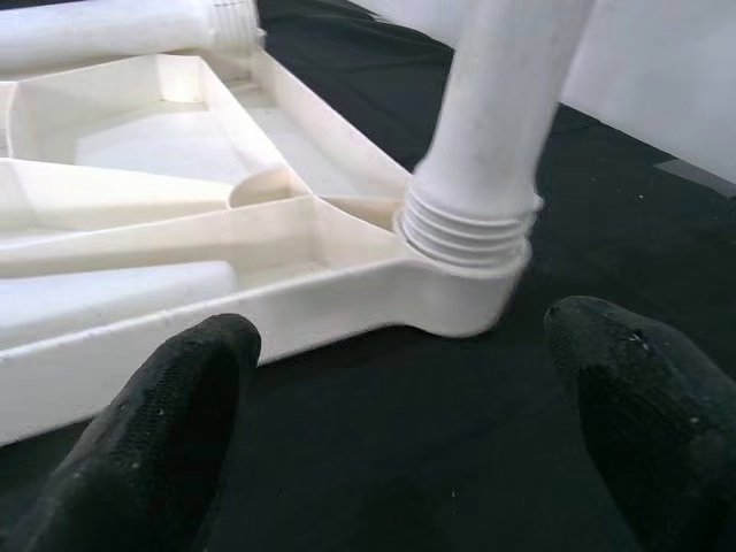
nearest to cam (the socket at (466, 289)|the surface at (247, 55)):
The socket at (466, 289)
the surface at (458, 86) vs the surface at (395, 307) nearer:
The surface at (458, 86)
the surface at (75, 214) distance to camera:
22.1 cm
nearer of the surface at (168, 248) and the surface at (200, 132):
The surface at (168, 248)
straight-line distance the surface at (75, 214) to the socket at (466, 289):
18.6 cm
